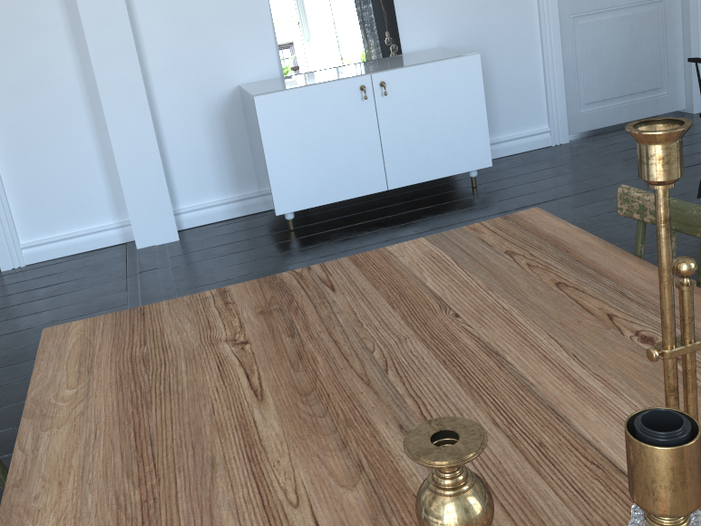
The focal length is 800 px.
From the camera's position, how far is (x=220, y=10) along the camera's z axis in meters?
4.18

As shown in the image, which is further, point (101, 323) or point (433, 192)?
point (433, 192)

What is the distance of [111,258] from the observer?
4.20 meters

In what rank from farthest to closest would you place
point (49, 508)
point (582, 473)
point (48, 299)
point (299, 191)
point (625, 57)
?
point (625, 57)
point (299, 191)
point (48, 299)
point (49, 508)
point (582, 473)

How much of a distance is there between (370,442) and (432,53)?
7965 millimetres

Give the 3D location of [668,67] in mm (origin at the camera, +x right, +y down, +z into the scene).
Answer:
(2076, -1271, 5076)

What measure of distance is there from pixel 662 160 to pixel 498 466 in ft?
1.48

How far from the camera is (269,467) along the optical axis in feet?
3.23

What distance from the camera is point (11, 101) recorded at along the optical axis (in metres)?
4.05

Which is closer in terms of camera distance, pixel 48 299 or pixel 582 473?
pixel 582 473

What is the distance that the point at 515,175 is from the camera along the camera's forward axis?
446cm

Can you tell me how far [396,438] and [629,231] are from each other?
2.70 meters

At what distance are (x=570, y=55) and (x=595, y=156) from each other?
74 cm

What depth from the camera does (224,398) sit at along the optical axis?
1157 mm

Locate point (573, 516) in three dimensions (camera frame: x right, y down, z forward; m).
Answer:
(0.22, 0.25, 0.82)

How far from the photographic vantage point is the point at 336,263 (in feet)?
5.22

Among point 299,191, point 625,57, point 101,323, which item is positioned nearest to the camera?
point 101,323

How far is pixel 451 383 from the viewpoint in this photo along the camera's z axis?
1098 mm

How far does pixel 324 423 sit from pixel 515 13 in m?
4.08

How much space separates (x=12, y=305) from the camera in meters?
3.77

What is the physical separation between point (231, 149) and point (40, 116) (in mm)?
1001

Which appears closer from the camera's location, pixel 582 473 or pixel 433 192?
pixel 582 473

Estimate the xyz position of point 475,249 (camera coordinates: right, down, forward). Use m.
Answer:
(0.24, -0.03, 1.53)
